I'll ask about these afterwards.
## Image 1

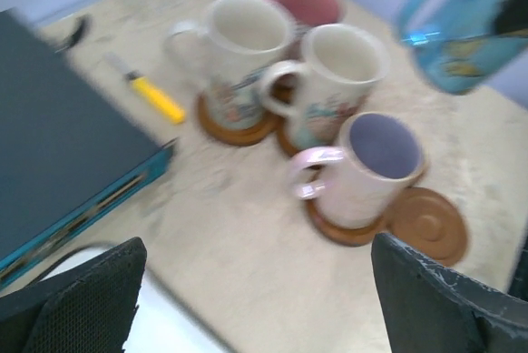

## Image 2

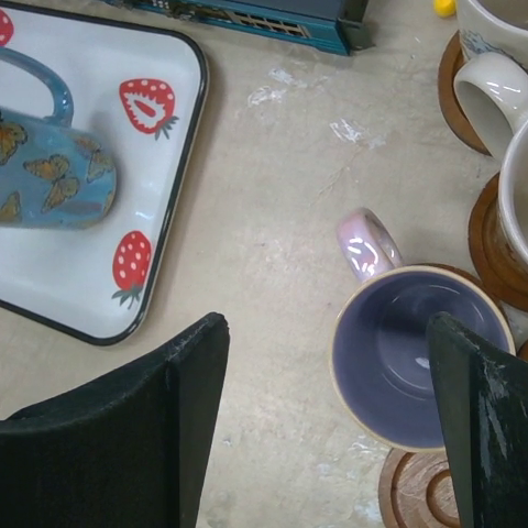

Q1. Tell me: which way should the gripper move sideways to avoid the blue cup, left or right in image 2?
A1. right

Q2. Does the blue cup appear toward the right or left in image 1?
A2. right

